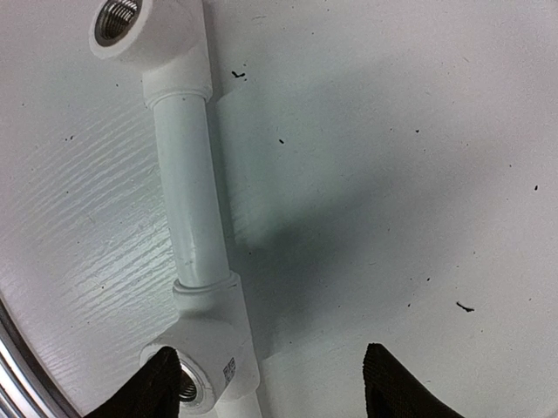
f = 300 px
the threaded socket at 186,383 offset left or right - Left: 36 mm
